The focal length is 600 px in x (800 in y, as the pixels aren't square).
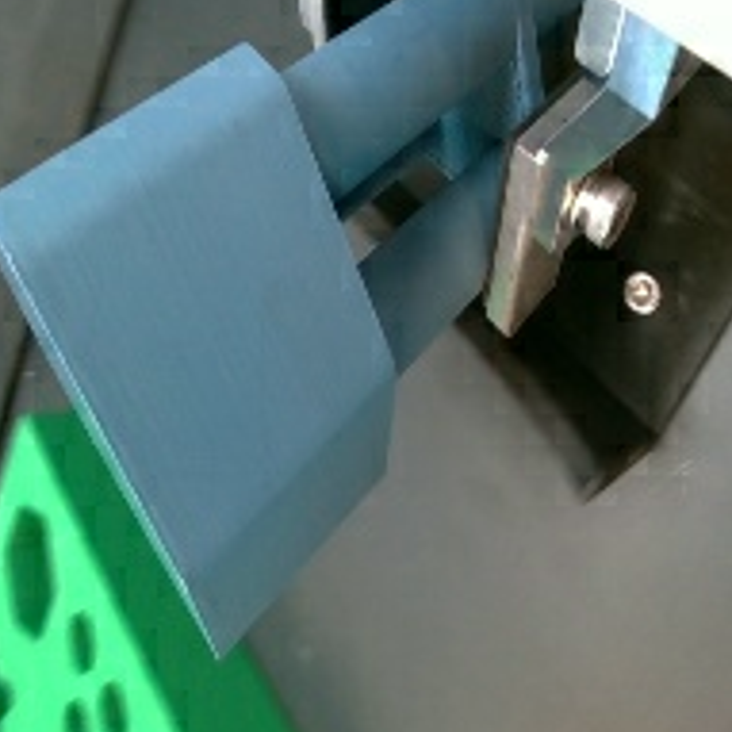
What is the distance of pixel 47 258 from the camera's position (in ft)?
0.269

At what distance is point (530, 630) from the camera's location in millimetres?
215

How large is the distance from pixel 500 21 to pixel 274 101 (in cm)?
6.4

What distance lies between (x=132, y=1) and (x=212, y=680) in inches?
11.12

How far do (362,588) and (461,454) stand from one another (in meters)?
0.065

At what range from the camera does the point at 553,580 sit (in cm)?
20.9

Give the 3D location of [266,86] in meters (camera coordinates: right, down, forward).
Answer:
(-0.016, -0.034, 0.097)

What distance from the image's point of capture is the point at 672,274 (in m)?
0.179

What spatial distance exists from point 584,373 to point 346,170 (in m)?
0.103

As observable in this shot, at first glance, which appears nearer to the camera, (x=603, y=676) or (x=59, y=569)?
(x=603, y=676)

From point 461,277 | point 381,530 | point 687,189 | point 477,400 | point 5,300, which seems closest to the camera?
point 461,277

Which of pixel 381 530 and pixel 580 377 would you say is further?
pixel 381 530

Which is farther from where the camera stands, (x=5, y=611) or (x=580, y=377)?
(x=5, y=611)

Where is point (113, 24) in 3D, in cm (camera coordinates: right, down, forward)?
(-14.6, -14.8, 34.5)

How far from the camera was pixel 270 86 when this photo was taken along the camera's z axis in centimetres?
9.7

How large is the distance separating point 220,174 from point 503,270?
0.064m

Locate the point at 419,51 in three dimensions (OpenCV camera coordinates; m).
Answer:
(0.011, -0.049, 0.121)

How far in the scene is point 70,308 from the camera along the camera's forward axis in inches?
3.27

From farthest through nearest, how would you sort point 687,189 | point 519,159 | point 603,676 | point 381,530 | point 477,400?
1. point 381,530
2. point 477,400
3. point 603,676
4. point 687,189
5. point 519,159

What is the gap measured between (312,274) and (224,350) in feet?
0.058

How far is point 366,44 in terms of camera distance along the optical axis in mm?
119

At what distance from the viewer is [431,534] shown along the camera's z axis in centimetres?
23.7

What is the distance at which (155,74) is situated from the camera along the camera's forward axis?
33.6 centimetres
